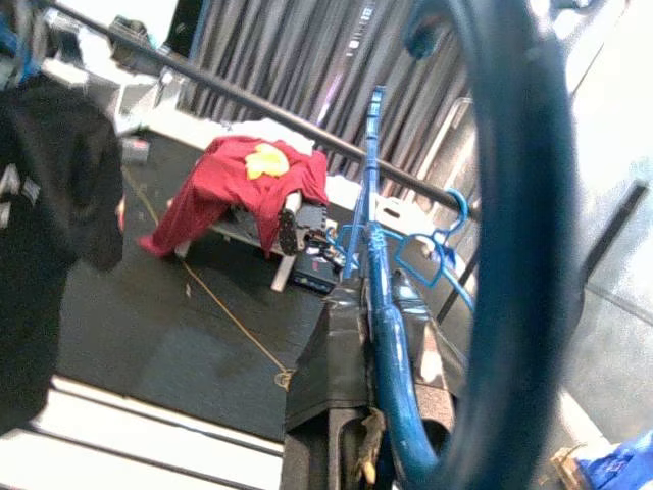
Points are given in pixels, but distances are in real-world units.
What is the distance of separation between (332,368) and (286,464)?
0.02 metres

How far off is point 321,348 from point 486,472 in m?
0.03

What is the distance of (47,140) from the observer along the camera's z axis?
496mm

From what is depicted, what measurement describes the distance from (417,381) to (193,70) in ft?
1.62

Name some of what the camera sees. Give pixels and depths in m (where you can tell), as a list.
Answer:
- black rack rail (255, 101): 0.496 m
- blue hanger (382, 337)
- red cloth (245, 189): 1.524 m

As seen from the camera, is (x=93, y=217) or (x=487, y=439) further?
(x=93, y=217)

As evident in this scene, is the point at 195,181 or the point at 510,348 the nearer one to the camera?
the point at 510,348

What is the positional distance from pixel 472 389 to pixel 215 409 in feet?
3.89

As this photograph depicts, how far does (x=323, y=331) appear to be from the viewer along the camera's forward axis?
0.08 metres

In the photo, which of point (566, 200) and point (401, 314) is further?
point (401, 314)

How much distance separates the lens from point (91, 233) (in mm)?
577

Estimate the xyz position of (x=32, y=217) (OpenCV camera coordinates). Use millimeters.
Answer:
(-384, -30, 535)

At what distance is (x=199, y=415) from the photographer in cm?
108.3

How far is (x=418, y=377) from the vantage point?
69mm

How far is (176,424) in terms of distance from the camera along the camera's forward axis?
1038 mm

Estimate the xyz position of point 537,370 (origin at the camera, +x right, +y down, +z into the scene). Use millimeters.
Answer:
(31, 19, 60)

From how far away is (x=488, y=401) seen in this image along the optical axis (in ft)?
0.21

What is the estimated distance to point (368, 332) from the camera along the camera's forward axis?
0.07 metres
